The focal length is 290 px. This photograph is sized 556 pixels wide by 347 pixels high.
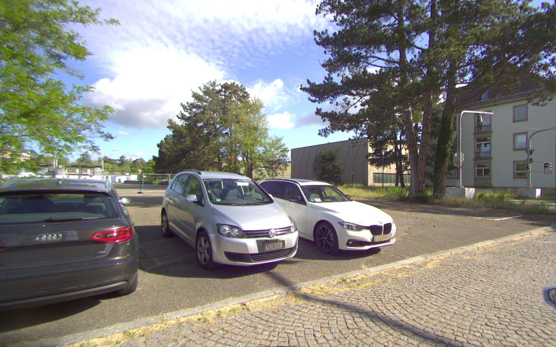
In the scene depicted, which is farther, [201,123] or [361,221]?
[201,123]

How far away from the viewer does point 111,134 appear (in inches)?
524

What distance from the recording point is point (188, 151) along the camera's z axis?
1770 inches

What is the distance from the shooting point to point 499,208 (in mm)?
14119

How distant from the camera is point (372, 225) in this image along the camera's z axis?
5840 millimetres

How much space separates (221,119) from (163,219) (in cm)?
4433

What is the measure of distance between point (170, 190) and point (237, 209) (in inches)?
105

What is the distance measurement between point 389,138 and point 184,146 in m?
30.6

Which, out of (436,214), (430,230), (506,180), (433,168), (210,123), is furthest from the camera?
(210,123)

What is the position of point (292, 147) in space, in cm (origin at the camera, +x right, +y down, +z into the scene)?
(337, -740, 7915)

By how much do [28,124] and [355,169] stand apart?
184 ft

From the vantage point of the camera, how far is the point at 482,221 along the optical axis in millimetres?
10451

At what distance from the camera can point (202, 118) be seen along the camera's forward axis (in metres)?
48.4

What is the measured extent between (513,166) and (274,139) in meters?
33.6

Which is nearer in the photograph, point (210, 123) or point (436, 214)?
point (436, 214)

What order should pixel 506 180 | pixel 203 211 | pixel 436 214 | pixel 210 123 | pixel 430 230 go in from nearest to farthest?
1. pixel 203 211
2. pixel 430 230
3. pixel 436 214
4. pixel 506 180
5. pixel 210 123

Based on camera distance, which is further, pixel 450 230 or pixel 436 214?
pixel 436 214

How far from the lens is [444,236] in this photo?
7779 mm

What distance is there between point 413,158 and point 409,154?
36cm

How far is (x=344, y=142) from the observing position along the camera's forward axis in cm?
6218

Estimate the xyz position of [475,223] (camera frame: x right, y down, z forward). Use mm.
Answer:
(6791, 1602, 9914)

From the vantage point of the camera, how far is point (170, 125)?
151 ft

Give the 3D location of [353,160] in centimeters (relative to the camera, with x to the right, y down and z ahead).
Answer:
(1545, -315, 6026)
